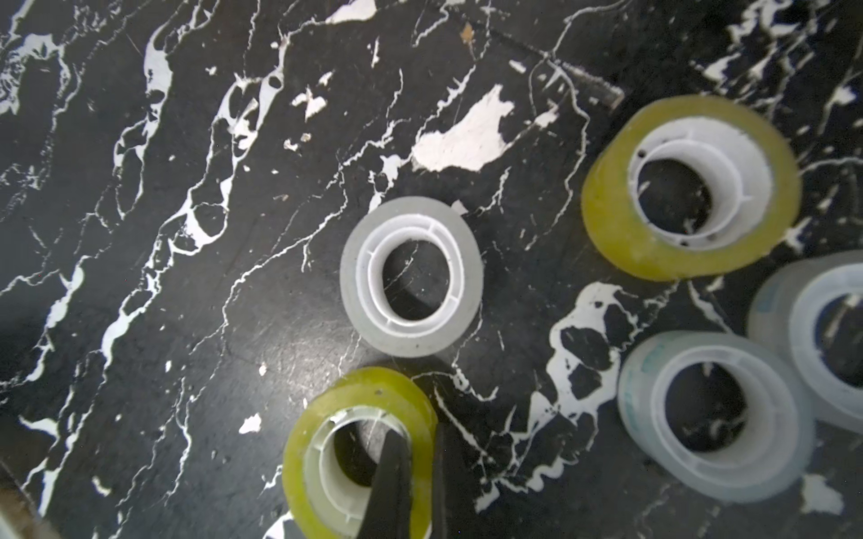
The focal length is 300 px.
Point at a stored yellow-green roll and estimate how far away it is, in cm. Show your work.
Position in the image: (702, 131)
Edge pixels: (677, 96), (702, 275)
Span in pixels = √((702 - 677)² + (275 - 96)²) = 181 px
Real span ≈ 4.9 cm
Depth = focal length × real span / span in pixels = 300 × 4.9 / 181 = 8.1 cm
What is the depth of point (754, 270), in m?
0.097
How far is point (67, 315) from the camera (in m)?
0.135
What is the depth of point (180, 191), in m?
0.133
